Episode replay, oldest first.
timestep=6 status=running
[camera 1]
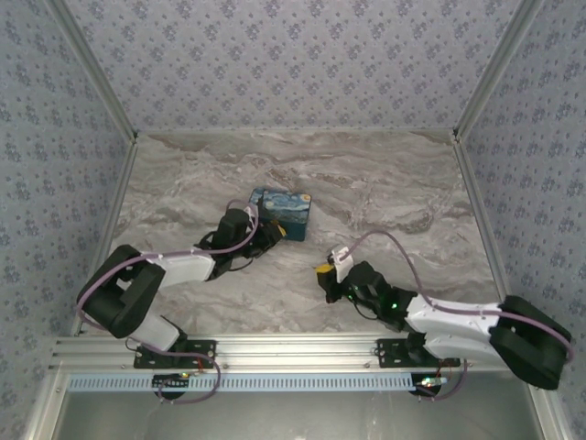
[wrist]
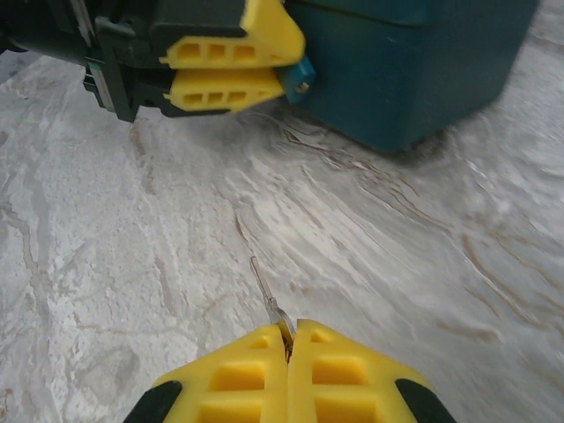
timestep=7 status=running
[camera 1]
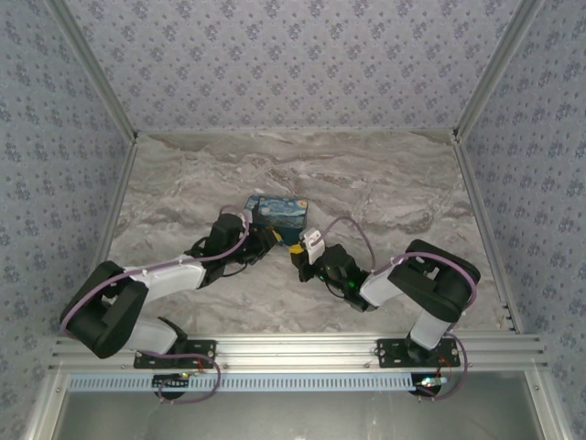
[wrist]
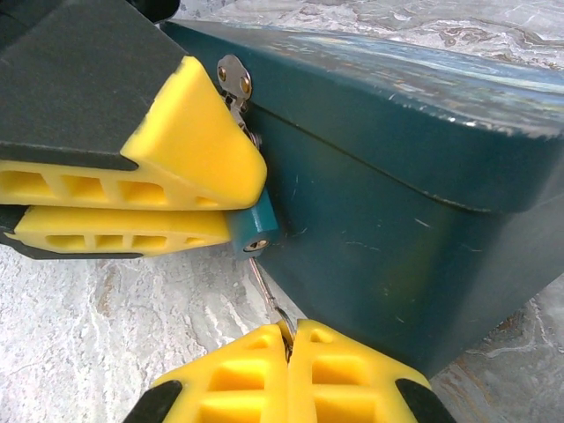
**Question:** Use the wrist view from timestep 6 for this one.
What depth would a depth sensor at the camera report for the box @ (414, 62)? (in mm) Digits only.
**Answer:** 147

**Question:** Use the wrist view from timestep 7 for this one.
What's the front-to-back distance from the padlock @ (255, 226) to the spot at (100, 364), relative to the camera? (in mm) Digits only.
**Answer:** 71

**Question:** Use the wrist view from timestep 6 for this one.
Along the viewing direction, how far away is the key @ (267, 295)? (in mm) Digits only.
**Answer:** 188

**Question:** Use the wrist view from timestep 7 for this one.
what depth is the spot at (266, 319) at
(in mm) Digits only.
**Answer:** 170

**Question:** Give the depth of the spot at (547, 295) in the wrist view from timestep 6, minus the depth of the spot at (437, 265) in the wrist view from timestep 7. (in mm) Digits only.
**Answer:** 81

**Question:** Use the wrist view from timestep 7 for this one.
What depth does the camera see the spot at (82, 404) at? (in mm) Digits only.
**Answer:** 157

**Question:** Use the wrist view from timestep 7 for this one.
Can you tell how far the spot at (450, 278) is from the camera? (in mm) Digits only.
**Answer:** 71

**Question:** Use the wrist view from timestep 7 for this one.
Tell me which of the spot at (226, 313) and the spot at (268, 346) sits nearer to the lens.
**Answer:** spot at (268, 346)

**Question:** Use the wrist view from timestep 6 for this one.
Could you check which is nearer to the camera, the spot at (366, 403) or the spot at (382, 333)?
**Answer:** spot at (366, 403)

